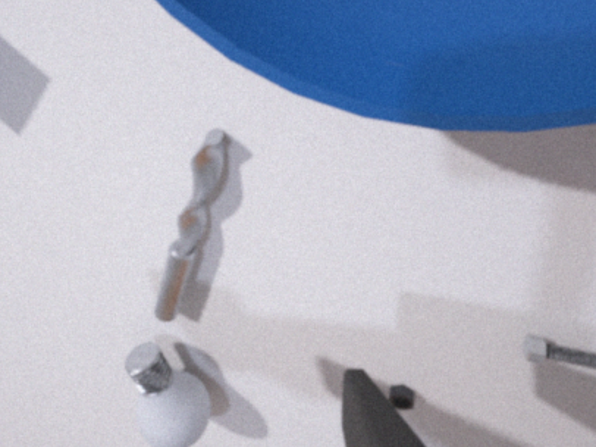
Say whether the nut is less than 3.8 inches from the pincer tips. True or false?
False
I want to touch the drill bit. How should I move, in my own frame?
0.3 inches to the right, 0.6 inches up, 2.6 inches forward
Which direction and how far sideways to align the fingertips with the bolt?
4.9 inches to the right
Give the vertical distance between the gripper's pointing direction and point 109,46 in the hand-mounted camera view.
3.1 inches up
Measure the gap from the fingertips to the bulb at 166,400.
4.2 inches
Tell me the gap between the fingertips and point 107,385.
6.9 inches
